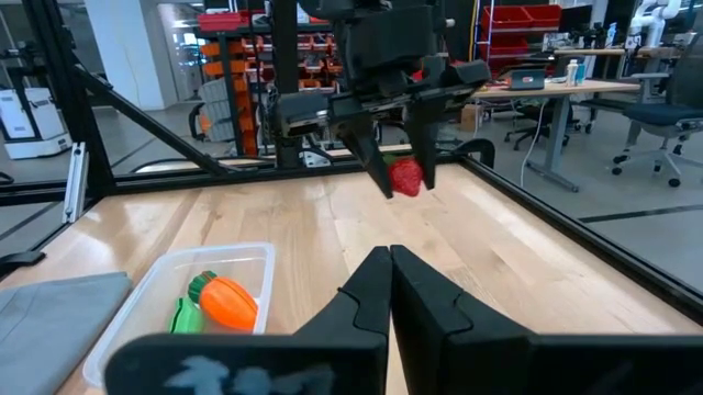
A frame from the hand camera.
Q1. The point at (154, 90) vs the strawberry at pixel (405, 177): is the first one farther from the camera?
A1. Yes

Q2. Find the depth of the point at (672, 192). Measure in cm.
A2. 282.9 cm

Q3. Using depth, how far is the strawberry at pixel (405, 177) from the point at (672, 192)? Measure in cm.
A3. 357.3 cm

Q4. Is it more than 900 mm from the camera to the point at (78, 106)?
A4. No

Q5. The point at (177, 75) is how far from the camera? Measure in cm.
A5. 520.4 cm

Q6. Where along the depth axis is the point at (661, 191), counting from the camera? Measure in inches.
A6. 112.6 in

